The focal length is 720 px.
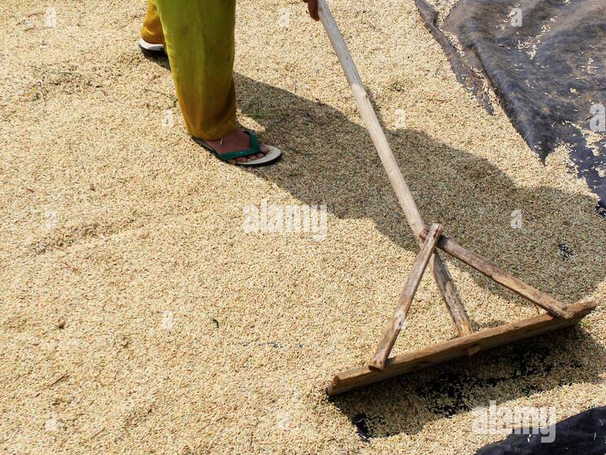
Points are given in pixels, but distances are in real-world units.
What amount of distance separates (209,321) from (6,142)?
4.70ft

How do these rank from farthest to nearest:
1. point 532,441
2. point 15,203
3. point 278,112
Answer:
point 278,112, point 15,203, point 532,441

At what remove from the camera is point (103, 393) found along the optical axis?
2433 millimetres

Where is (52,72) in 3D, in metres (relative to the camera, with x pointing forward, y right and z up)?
(3.71, -1.30, 0.80)

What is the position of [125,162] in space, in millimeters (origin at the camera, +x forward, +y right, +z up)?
(3278, -815, 296)

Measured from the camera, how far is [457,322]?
2484 millimetres

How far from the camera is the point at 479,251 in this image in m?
2.94

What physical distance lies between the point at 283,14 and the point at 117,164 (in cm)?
153

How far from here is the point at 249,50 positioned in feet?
13.1

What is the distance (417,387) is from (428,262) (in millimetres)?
446

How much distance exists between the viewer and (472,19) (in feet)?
13.2

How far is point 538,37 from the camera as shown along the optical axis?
13.0 feet

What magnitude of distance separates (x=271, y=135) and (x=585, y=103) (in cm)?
154

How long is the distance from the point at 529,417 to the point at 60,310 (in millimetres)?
1726

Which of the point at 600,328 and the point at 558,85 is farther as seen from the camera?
the point at 558,85

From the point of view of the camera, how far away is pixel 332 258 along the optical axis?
2.92 m

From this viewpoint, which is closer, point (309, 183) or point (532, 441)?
point (532, 441)

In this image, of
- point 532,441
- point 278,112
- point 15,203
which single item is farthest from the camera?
point 278,112

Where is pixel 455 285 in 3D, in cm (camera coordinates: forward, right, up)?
(285, 61, -23)

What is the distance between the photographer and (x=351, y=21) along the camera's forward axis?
415 centimetres

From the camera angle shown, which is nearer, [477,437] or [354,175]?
[477,437]

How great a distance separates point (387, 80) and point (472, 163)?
73 centimetres

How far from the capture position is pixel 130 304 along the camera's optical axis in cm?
271
